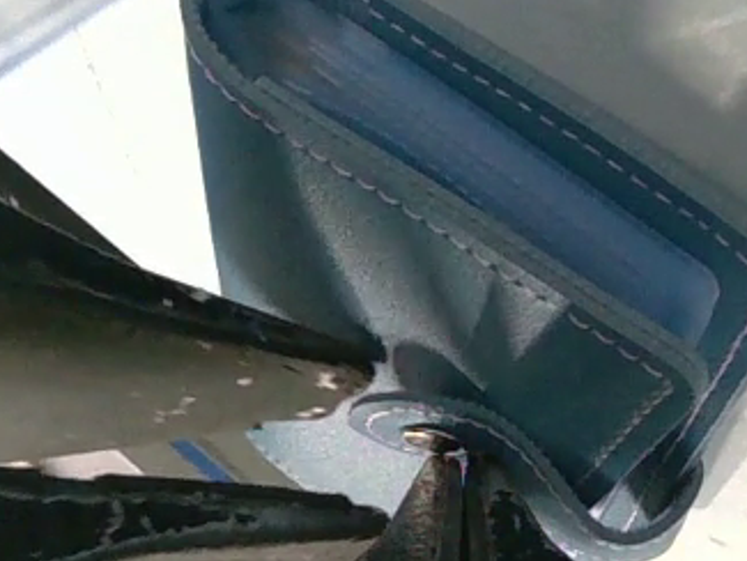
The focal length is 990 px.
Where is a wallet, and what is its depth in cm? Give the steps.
Pixel: (447, 217)
Edge pixels: (194, 98), (724, 418)
Span in the image = √((724 - 194)² + (418 - 98)²) = 619 px
Real span ≈ 7.2 cm
Depth = focal length × real span / span in the image = 990 × 7.2 / 619 = 11.5 cm
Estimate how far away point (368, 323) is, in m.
0.13
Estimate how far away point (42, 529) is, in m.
0.10
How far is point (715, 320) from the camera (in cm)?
10.7
